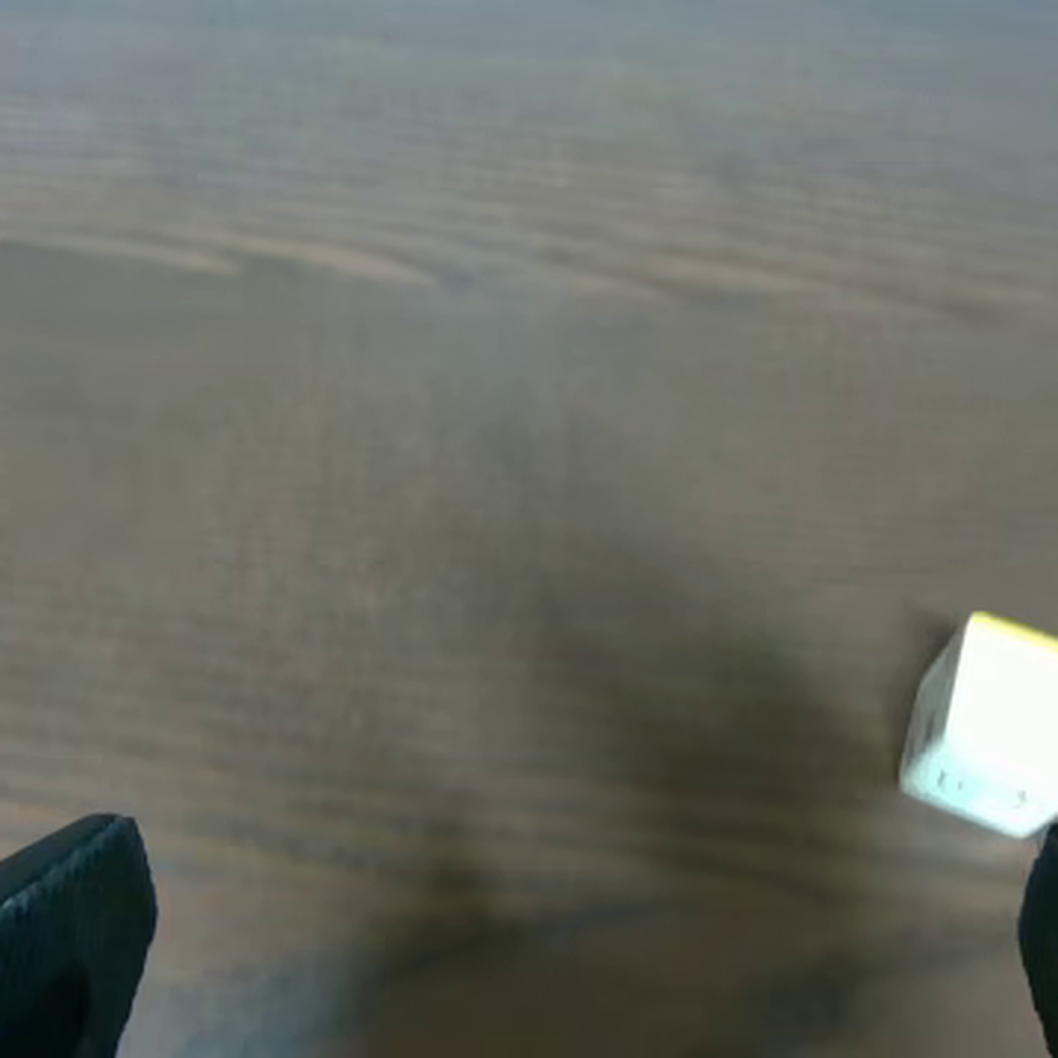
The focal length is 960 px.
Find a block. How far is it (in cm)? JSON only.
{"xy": [1000, 762], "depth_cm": 18.3}
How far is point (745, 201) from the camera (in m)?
0.33
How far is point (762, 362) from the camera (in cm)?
28.2
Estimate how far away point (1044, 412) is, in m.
0.28
